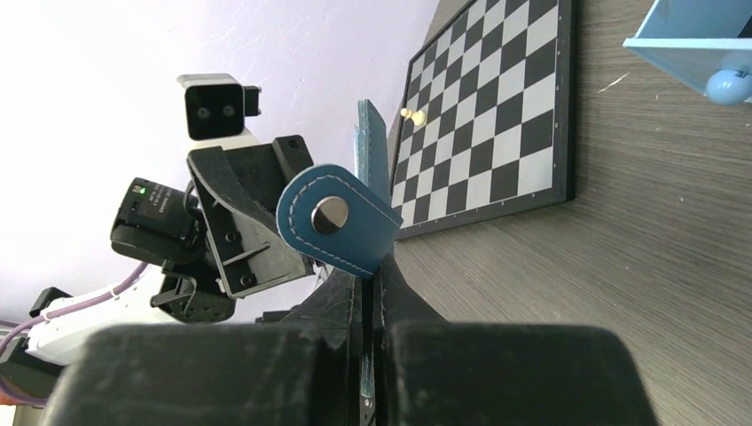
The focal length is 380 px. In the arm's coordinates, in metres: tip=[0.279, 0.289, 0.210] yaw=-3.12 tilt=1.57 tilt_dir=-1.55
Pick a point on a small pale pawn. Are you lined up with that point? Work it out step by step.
Small pale pawn: pixel (416, 115)
Where the gripper would land if lowered straight down: (667, 344)
Error right in the image: about -0.150 m
Error up in the image: about 0.364 m
Image right, in the arm's axes = (cos(yaw), sin(yaw)) = (cos(-3.12), sin(-3.12)) = (-1.000, -0.022)
Image up, in the arm's axes = (-sin(yaw), cos(yaw)) = (0.022, -1.000)
Move = error right * image right + error up * image up = -0.150 * (-1.000, -0.022) + 0.364 * (0.022, -1.000) = (0.158, -0.361) m
New position = tip + move = (0.279, 0.289) + (0.158, -0.361) = (0.437, -0.072) m
Length of the move = sqrt(0.158^2 + (-0.361)^2) = 0.394 m
Lined up (within 0.02 m)? 0.394 >= 0.02, so no
